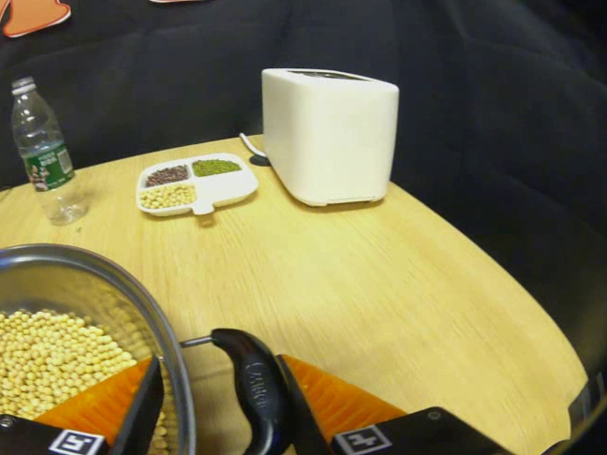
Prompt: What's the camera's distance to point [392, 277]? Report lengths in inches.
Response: 10.6 in

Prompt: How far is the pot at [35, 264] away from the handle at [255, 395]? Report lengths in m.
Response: 0.185 m

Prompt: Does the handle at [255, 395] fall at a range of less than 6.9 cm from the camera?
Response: No

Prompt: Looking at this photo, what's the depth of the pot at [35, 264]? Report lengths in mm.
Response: 149 mm

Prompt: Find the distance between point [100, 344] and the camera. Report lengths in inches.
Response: 6.2 in

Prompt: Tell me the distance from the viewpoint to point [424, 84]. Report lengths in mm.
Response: 624 mm

